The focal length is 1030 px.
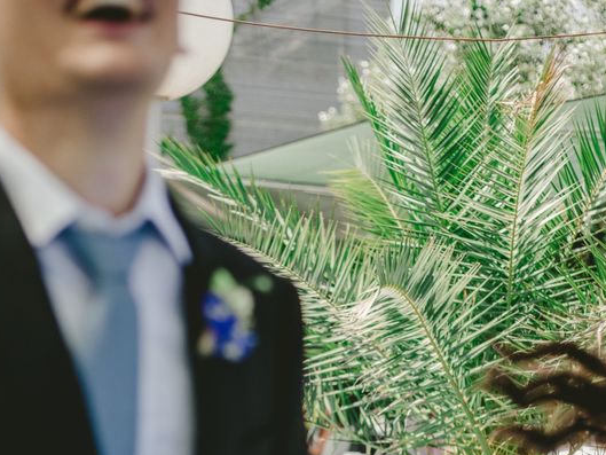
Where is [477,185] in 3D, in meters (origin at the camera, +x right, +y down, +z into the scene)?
(0.76, -0.18, 4.48)

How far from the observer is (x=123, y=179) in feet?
2.19

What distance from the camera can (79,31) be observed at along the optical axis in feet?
2.01

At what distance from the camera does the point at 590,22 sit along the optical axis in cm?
1858

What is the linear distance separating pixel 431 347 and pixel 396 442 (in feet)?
1.45

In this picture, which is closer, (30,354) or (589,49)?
(30,354)

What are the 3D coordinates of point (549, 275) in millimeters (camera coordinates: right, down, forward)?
(1081, 211, 4506)

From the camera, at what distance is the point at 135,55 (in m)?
0.62

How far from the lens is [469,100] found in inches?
191

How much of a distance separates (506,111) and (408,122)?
48 centimetres

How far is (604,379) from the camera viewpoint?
1.25 metres

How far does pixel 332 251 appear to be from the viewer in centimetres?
412

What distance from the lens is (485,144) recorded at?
447 cm

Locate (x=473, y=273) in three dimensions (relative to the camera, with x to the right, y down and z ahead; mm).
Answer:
(663, 178, 3988)

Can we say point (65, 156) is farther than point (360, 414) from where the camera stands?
No

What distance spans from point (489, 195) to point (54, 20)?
3.78 meters

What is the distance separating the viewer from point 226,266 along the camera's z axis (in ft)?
2.54

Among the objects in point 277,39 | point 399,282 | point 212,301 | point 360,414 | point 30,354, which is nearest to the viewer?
point 30,354

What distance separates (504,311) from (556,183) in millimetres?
1069

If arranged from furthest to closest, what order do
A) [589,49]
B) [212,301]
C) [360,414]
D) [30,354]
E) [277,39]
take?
[277,39], [589,49], [360,414], [212,301], [30,354]

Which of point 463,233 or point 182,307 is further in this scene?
point 463,233

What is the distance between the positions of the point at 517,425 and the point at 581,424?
126 mm

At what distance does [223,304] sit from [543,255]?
3838mm
